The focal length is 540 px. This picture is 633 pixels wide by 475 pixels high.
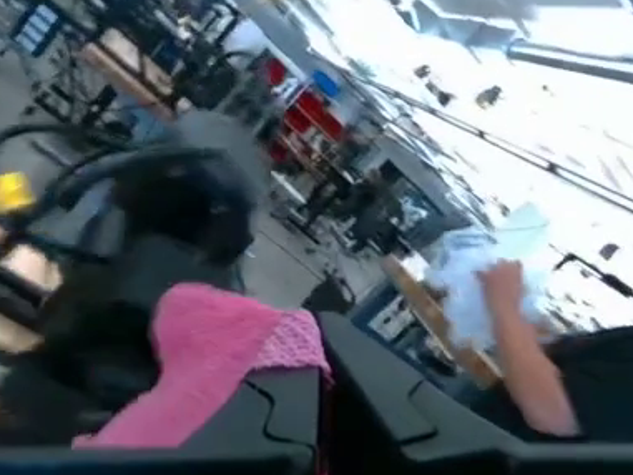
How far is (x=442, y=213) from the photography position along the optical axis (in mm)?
5590

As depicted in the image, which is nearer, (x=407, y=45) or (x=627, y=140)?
(x=627, y=140)

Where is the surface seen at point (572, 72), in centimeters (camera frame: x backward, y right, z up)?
(-420.4, 186.6, 121.5)

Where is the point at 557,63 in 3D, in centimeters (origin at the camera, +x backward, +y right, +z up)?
(-430.8, 180.4, 131.2)

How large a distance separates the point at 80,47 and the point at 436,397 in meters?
2.225

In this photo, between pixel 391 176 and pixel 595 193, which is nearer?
pixel 595 193

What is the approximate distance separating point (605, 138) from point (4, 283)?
4.887m

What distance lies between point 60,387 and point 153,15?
3330 mm

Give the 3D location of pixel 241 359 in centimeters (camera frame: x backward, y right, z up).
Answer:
(-8.6, -1.2, -2.0)

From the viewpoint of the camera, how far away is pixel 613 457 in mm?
37

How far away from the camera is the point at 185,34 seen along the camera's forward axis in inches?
119.93

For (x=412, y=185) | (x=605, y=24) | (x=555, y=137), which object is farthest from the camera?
(x=412, y=185)

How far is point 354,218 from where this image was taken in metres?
5.723

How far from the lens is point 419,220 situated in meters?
5.639

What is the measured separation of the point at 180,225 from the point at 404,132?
214.45 inches

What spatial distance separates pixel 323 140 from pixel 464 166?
1.418 m

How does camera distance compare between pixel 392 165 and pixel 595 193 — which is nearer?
pixel 595 193

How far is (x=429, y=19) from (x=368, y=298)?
13.066ft

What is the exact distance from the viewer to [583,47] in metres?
4.283

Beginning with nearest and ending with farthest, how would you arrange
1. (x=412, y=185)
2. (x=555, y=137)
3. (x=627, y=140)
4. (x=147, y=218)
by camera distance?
(x=147, y=218), (x=627, y=140), (x=555, y=137), (x=412, y=185)

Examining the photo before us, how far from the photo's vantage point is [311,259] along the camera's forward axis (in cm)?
546.9

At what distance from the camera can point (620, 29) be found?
3.883 m

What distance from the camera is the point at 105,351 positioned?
0.764ft
